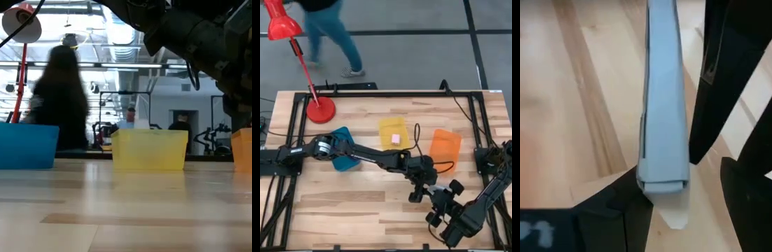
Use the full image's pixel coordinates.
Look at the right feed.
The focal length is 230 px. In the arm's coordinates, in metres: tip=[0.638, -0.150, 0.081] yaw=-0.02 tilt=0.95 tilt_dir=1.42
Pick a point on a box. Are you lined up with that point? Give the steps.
Box: pixel (664, 105)
Spot straight below the gripper: (665, 208)
Error right in the picture ≈ -0.020 m
Error up in the picture ≈ 0.001 m
Picture right, in the arm's axes = (cos(yaw), sin(yaw)) = (cos(-0.02), sin(-0.02)) = (1.000, -0.020)
Picture up, in the arm's axes = (-sin(yaw), cos(yaw)) = (0.020, 1.000)
Move = error right × picture right + error up × picture up = -0.020 × (1.000, -0.020) + 0.001 × (0.020, 1.000) = (-0.020, 0.001) m
Target = tip + move = (0.638, -0.150) + (-0.020, 0.001) = (0.618, -0.149) m
Length of the move = √((-0.020)² + 0.001²) = 0.02002 m
Lined up (within 0.02 m)? 0.02002 ≥ 0.02, so no
